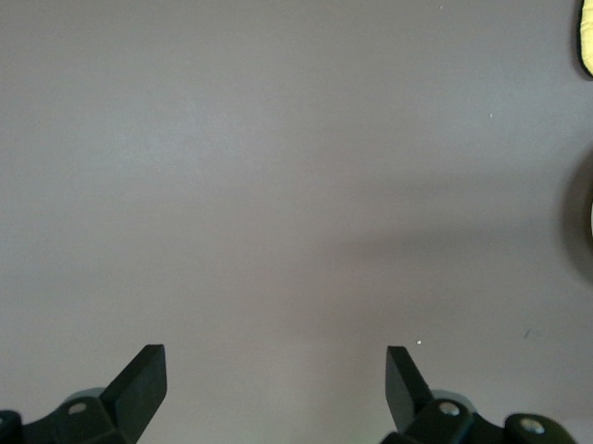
[request] Please tell me the depth of the point at (262, 418) as seen from the camera. (in centimetres)
[reply] Approximately 68.1cm.
[request] Please compare the point at (440, 422) and the point at (41, 291) and say which is nearer to the camera.
[reply] The point at (440, 422).
[request] I need to know if the point at (347, 265) is closer than 40cm to the camera. Yes or no?
[reply] No.
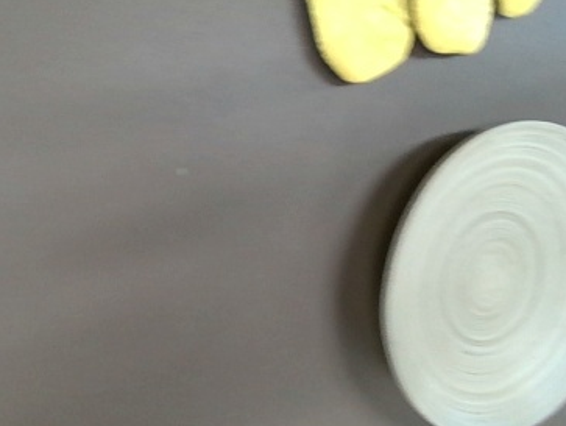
[request] Please tell me the depth of the point at (495, 369) as seen from the camera. (in centimetres)
[reply] Approximately 60.6cm.
[request] Please compare the point at (49, 294) and the point at (287, 362) and say which is nearer to the camera.
[reply] The point at (49, 294).
[request] I need to know if the point at (33, 80) is closer than 71cm to the camera. Yes or no?
[reply] Yes.
